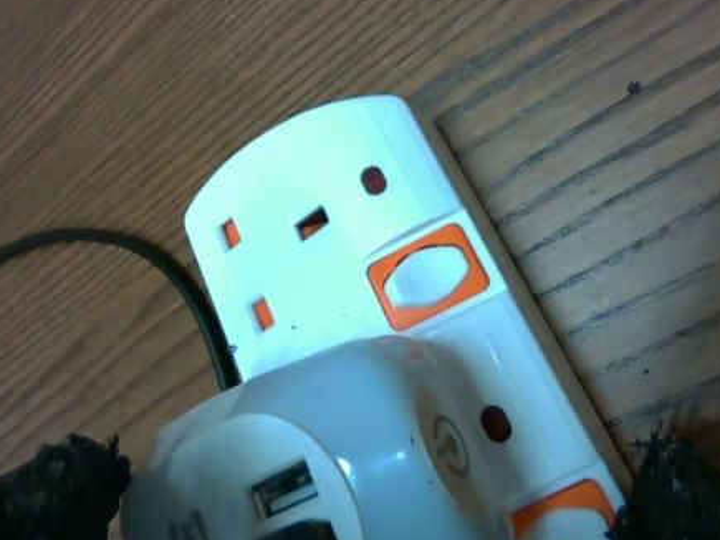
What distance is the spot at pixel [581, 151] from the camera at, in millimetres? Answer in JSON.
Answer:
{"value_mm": 118}
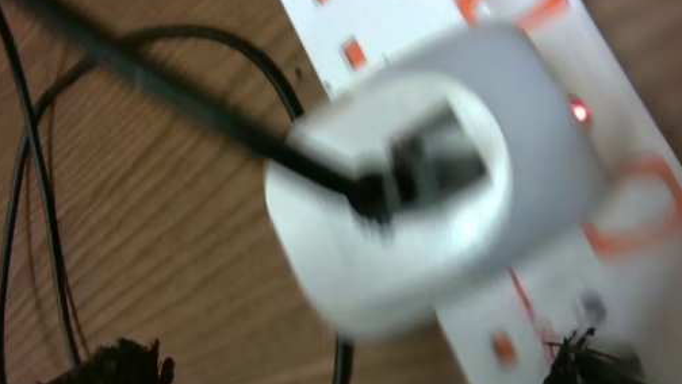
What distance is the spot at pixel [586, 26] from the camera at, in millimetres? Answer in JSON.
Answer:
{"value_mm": 99}
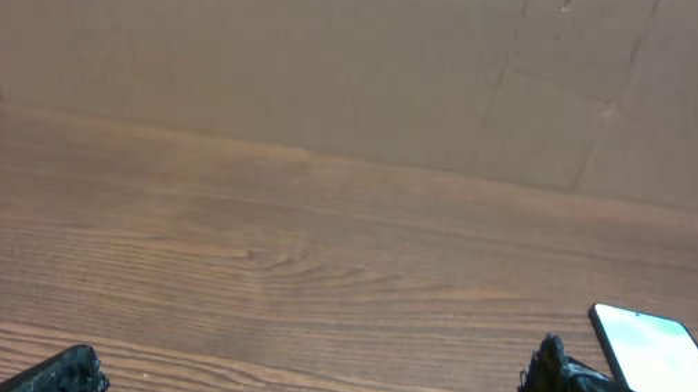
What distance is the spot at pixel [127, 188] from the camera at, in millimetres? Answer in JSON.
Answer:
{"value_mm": 459}
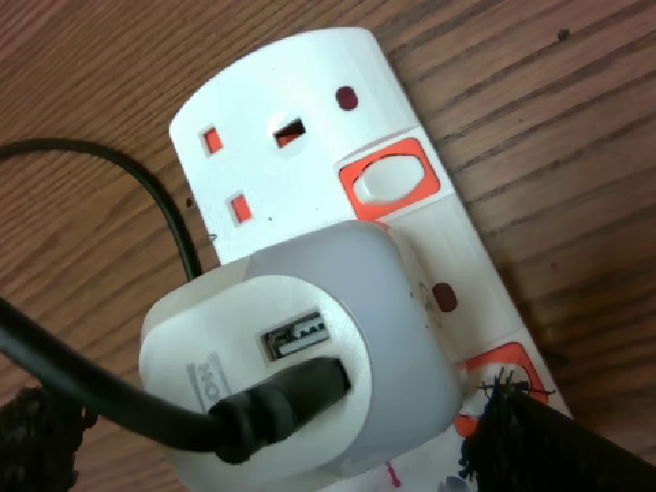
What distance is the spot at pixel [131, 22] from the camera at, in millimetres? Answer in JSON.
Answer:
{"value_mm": 169}
